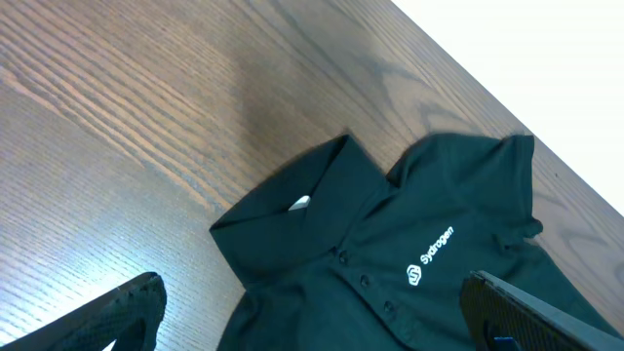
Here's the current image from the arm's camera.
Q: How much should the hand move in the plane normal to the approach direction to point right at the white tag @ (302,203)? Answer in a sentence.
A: Move 13 millimeters left and 109 millimeters down.
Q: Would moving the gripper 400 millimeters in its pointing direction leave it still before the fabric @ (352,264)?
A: No.
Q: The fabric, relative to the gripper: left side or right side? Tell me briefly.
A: Right.
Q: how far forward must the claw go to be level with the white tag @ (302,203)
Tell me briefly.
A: 231 millimeters forward.
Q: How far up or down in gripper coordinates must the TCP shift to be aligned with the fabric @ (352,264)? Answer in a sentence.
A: Go 176 millimeters down.
